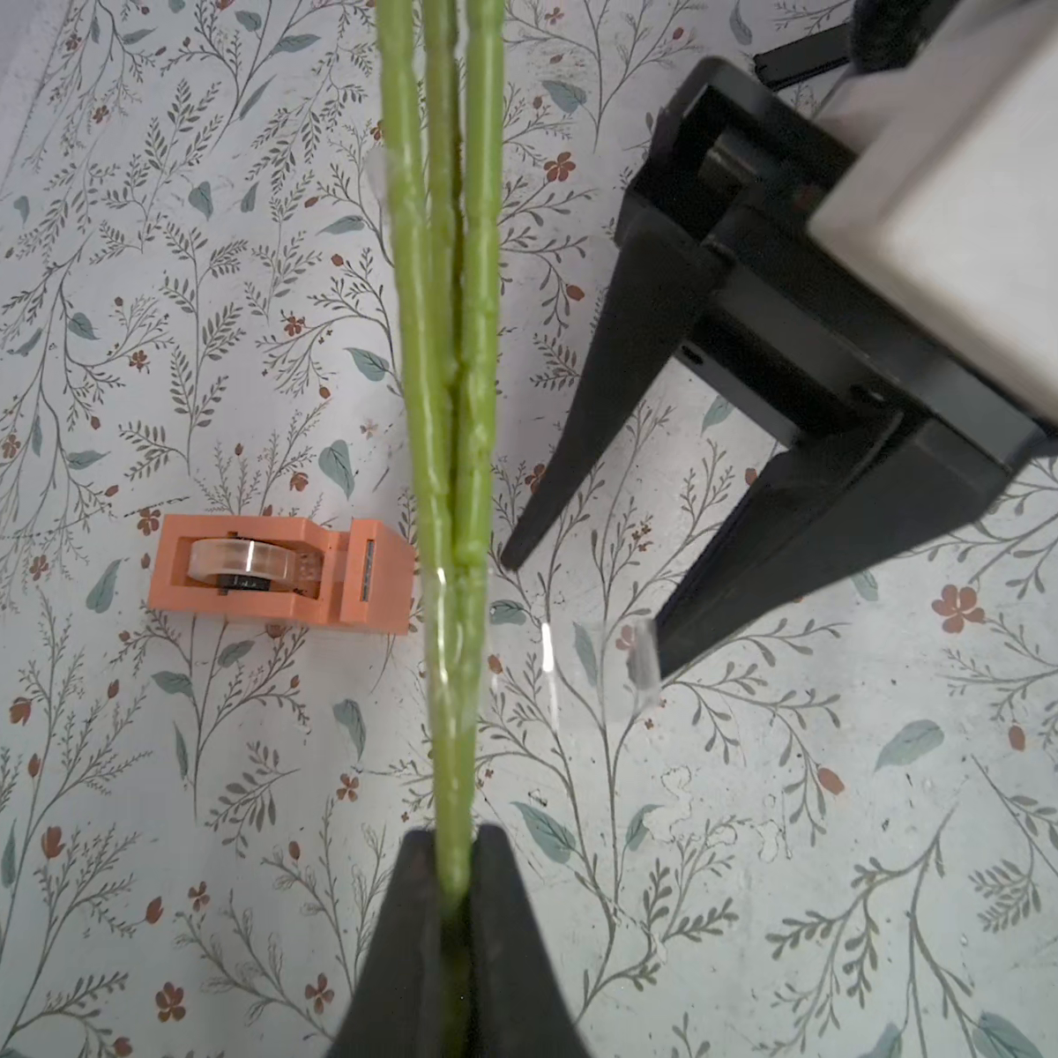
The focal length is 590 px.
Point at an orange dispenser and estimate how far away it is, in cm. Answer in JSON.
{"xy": [284, 570], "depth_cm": 26.0}
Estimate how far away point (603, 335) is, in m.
0.125
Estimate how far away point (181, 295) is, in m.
0.397
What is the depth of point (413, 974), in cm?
6.5
